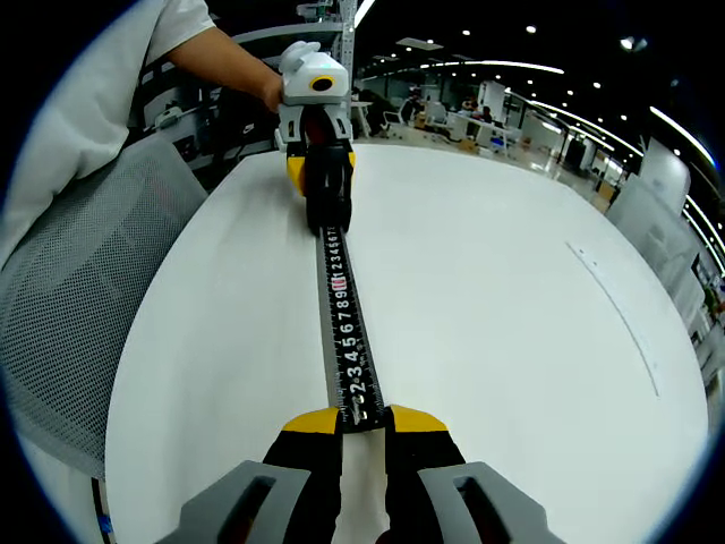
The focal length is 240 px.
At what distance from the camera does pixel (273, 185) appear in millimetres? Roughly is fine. About 336 mm.
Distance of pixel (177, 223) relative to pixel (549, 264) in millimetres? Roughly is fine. About 516 mm.
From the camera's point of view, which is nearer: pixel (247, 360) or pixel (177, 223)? Pixel (247, 360).
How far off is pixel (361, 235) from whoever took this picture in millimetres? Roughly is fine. About 241 mm.
